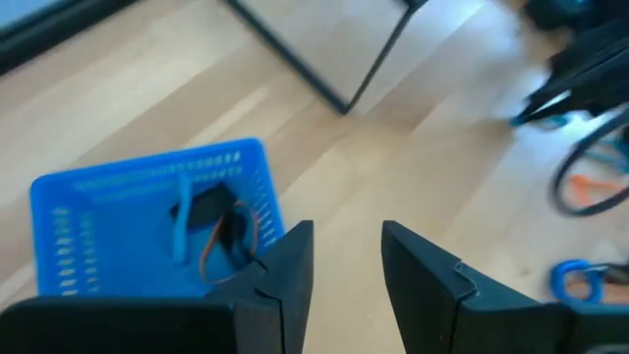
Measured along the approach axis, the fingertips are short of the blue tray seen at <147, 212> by 14.3 cm.
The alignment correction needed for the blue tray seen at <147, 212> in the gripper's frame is 15.3 cm left and 6.1 cm down.
